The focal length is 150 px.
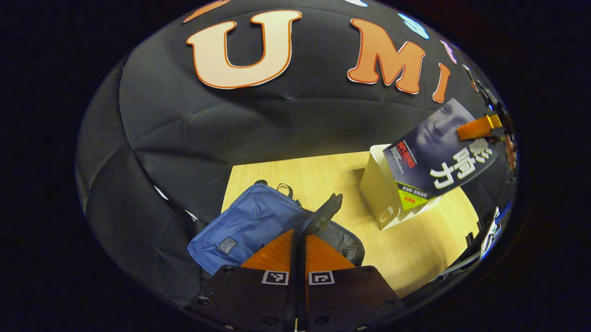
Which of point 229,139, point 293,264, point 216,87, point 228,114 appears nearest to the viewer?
point 293,264

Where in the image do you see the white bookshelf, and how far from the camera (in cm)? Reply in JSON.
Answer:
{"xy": [381, 193], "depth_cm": 39.8}

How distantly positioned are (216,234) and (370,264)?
1.408ft

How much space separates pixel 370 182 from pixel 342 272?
45.8 centimetres

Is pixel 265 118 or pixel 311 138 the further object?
pixel 311 138

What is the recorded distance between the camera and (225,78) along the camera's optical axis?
307 millimetres

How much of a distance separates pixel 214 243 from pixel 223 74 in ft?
1.58

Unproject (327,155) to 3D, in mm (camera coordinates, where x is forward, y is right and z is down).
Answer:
(698, 155, -83)

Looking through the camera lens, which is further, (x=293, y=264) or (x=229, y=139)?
(x=229, y=139)

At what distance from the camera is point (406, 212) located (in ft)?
1.19

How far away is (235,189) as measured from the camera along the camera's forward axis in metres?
0.57

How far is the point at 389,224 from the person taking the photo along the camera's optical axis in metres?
0.37

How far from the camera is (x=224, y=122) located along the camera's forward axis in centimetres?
43.7

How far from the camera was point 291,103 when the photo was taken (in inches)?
16.86

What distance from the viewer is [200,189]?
0.60m

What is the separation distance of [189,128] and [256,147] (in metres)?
0.29

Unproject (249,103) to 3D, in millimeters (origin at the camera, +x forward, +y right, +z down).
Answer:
(403, -145, -240)

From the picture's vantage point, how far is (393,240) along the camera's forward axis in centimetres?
35.6
